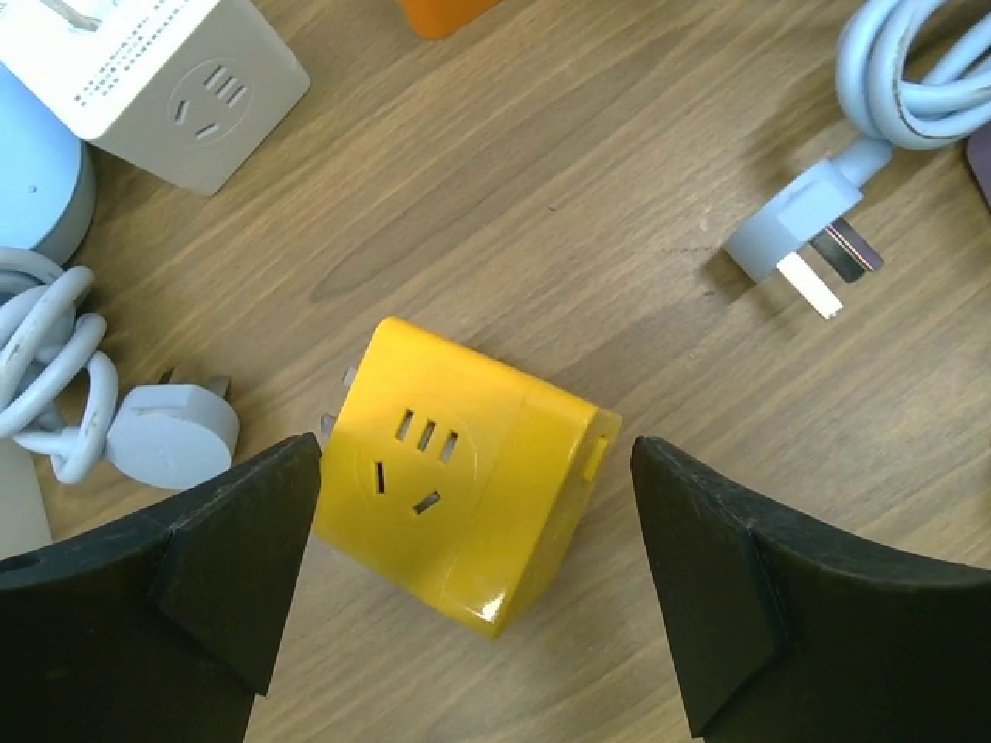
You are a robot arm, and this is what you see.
To drag the yellow plastic cube adapter at pixel (465, 496) away from the pale blue three-pin plug at pixel (792, 219), should I pull it leftward in the picture?
yes
Pushing the white round plug at pixel (178, 434) leftward: does that bring it nearer the image centre?
no
Would a gripper nudging the pale blue three-pin plug at pixel (792, 219) straight to the image's closest side edge push it left or right?
right
Passing an item from the spot of the white round plug at pixel (178, 434) to the spot of the yellow plastic cube adapter at pixel (465, 496), which image direction does it move: left or right?
right
Viewed upside down, would the white round plug at pixel (178, 434) look lower in the photo than the white cube socket at pixel (155, 78)?
no
